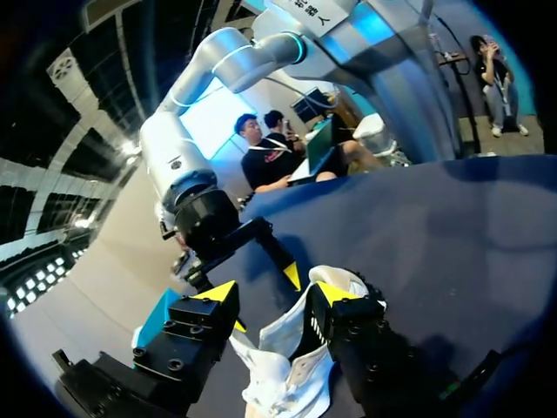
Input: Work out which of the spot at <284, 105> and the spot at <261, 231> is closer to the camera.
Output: The spot at <261, 231>.
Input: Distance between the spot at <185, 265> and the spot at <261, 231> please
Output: Approx. 1.61 metres.
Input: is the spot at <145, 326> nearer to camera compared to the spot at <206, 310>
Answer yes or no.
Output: No.
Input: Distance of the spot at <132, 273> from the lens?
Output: Approx. 1.80 metres.
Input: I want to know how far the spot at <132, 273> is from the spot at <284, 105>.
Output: Approx. 3.17 metres.
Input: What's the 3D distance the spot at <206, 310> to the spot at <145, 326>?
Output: Approx. 0.81 metres.
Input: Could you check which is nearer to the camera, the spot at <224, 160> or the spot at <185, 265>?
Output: The spot at <185, 265>.
